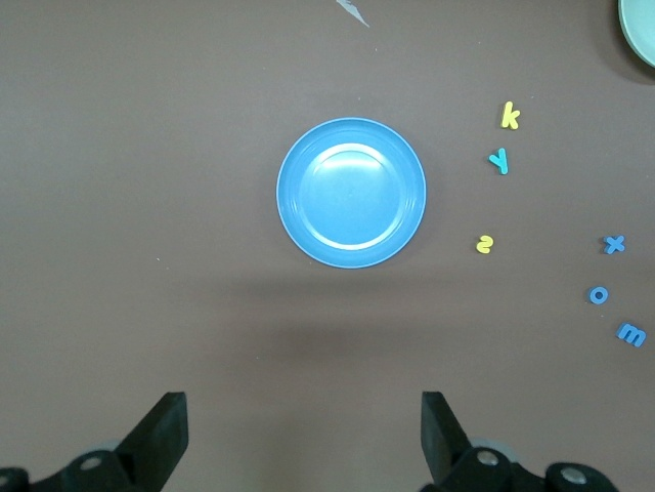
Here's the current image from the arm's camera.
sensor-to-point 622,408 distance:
58.9 cm
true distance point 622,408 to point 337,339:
44.1 cm
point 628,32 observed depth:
49.7 cm
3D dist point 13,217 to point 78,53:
24.7 cm
